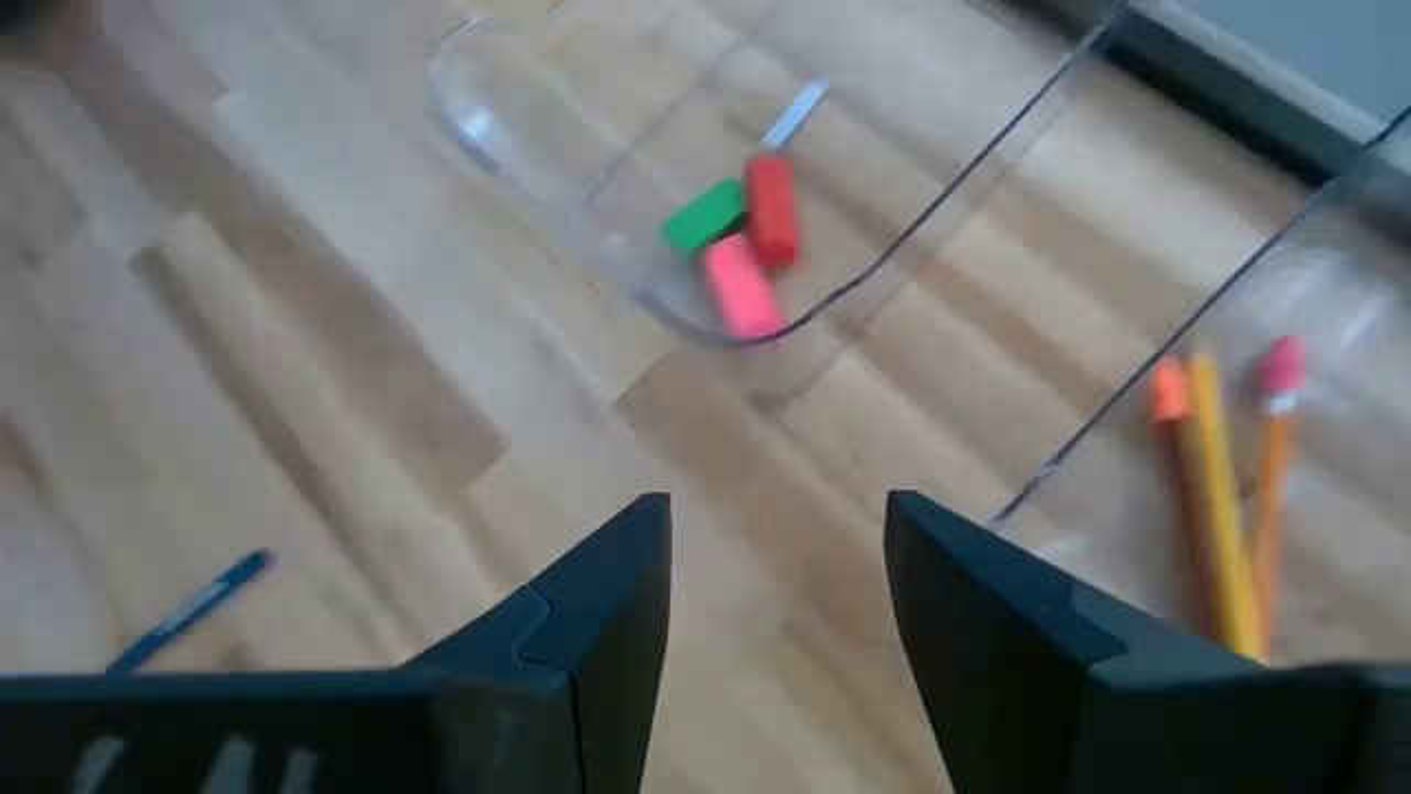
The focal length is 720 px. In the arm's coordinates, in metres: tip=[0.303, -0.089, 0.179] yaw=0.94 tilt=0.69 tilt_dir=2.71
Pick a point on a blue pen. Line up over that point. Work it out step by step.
Blue pen: at (217, 592)
Where the gripper would land: (821, 590)
Offset right in the picture: about -0.269 m
Offset up in the picture: about -0.001 m
Picture right, in the arm's axes = (cos(yaw), sin(yaw)) = (cos(0.94), sin(0.94)) = (0.590, 0.808)
Picture up, in the arm's axes = (-sin(yaw), cos(yaw)) = (-0.808, 0.590)
Move = offset right * picture right + offset up * picture up = -0.269 * (0.590, 0.808) + (-0.001) * (-0.808, 0.590) = (-0.158, -0.218) m
New position = tip + move = (0.303, -0.089) + (-0.158, -0.218) = (0.145, -0.307) m
Distance to move = sqrt((-0.158)^2 + (-0.218)^2) = 0.269 m
Lined up before moving (within 0.02 m)? 0.269 >= 0.02, so no
